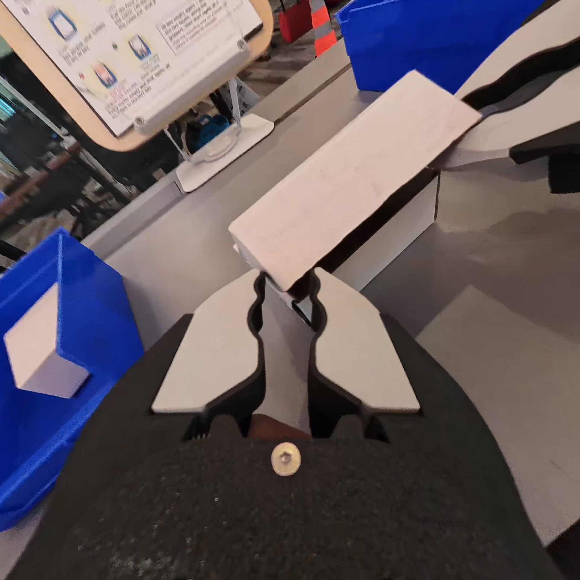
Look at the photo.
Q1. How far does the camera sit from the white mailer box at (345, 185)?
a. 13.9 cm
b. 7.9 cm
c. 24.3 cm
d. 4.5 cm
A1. a.

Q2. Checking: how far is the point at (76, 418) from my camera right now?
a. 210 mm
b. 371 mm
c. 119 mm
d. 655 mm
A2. a.

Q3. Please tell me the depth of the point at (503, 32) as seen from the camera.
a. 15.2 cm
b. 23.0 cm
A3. b.

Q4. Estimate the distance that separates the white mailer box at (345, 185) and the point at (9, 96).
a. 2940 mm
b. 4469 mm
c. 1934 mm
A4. b.

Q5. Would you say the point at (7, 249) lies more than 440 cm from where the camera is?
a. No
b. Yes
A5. a.

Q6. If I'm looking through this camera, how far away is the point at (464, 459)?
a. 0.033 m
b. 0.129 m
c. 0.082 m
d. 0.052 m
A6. d.

